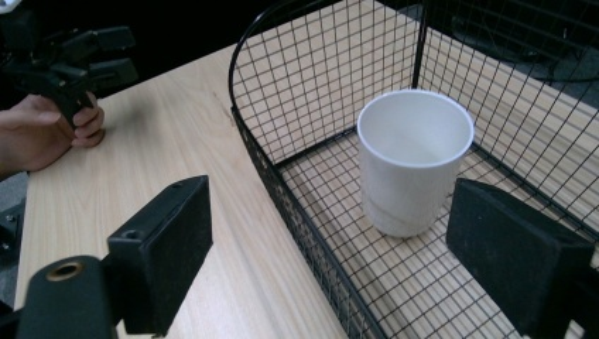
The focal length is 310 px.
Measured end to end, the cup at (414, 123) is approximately 112mm.
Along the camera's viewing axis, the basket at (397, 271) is 248mm out.
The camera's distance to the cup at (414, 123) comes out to 241mm.
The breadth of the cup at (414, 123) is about 61mm.
